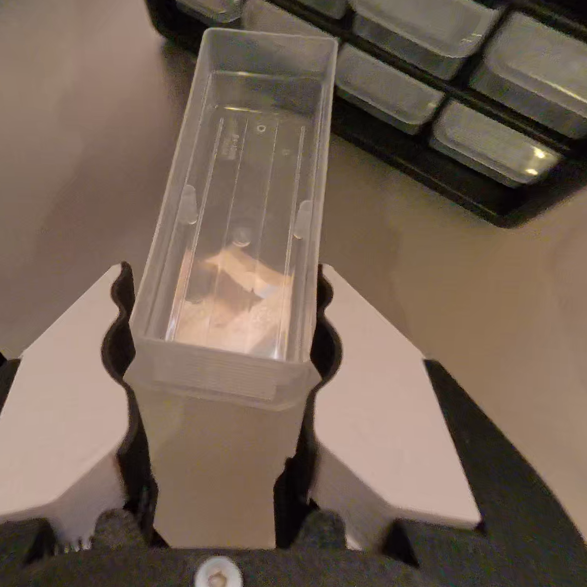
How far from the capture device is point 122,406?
72 millimetres

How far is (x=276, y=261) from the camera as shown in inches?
7.02

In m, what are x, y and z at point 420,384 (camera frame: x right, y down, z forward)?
(0.025, 0.019, 0.090)

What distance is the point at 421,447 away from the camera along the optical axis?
75 mm

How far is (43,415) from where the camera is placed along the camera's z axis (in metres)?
0.068

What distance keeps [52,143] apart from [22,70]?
0.064 meters

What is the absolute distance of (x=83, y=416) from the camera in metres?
0.069

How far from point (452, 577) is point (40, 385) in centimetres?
7.6

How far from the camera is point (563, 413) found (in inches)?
9.73

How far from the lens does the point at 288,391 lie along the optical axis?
126mm

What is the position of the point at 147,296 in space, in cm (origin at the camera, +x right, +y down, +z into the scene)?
(-5.1, 0.2, 13.2)

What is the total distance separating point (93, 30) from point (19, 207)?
0.459ft

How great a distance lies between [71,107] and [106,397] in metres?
0.267

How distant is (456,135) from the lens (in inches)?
8.58

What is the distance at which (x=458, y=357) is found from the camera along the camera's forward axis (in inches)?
9.79

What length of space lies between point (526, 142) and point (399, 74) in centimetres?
6.6

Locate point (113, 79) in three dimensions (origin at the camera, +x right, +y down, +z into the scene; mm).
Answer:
(-128, -149, 266)
